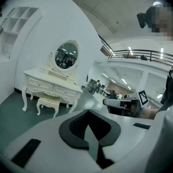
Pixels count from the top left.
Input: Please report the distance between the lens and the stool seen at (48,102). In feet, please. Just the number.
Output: 2.2
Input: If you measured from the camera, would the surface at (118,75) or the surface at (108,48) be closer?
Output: surface at (108,48)
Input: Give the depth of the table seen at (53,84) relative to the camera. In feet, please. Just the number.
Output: 2.2
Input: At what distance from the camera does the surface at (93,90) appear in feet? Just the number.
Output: 14.1
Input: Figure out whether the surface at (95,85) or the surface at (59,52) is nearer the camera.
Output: surface at (59,52)
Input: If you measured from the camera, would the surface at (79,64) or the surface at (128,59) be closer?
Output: surface at (79,64)
